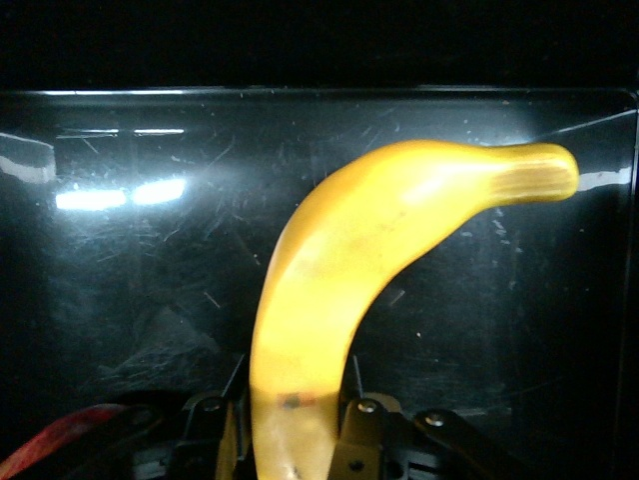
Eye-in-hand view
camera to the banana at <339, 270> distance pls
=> About 11.8 cm
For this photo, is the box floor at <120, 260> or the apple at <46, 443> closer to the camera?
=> The apple
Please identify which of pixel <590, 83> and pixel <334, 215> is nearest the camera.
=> Pixel <334, 215>
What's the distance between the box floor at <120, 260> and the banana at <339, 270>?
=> About 9.9 cm
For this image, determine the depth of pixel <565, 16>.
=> About 10.6 cm
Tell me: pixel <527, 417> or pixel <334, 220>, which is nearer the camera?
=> Pixel <334, 220>
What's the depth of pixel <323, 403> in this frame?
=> About 12.4 cm
